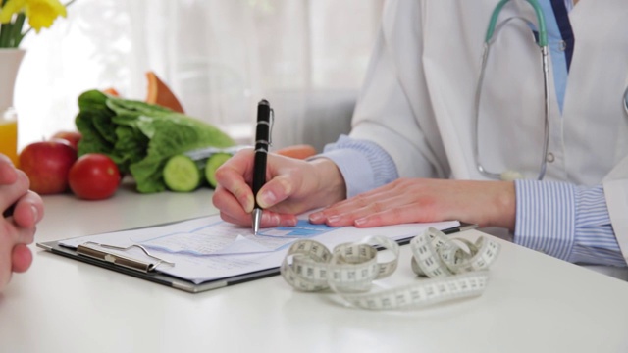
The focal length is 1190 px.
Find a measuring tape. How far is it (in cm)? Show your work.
Position in the image: (364, 269)
Edge pixels: (282, 271), (490, 265)
Span in pixels = √((490 - 282)² + (271 - 265)²) = 208 px
Real span ≈ 14.0 cm
Depth = focal length · real span / span in pixels = 1190 · 14.0 / 208 = 80.1 cm
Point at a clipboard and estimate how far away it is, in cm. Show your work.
Position in the image: (201, 265)
Edge pixels: (39, 247), (460, 229)
Span in pixels = √((460 - 39)² + (247 - 229)²) = 421 px
Real span ≈ 30.8 cm
Depth = focal length · real span / span in pixels = 1190 · 30.8 / 421 = 87.1 cm
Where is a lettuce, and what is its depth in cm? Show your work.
Position in the image: (139, 135)
Edge pixels: (75, 122), (232, 145)
Span in pixels = √((232 - 75)² + (145 - 122)²) = 159 px
Real span ≈ 17.0 cm
Depth = focal length · real span / span in pixels = 1190 · 17.0 / 159 = 127.2 cm
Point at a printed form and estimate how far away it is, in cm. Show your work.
Position in the image: (232, 244)
Edge pixels: (61, 244), (458, 224)
Span in pixels = √((458 - 61)² + (244 - 224)²) = 398 px
Real span ≈ 30.3 cm
Depth = focal length · real span / span in pixels = 1190 · 30.3 / 398 = 90.6 cm
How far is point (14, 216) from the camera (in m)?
0.804
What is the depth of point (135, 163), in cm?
126.2
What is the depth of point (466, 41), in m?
1.208
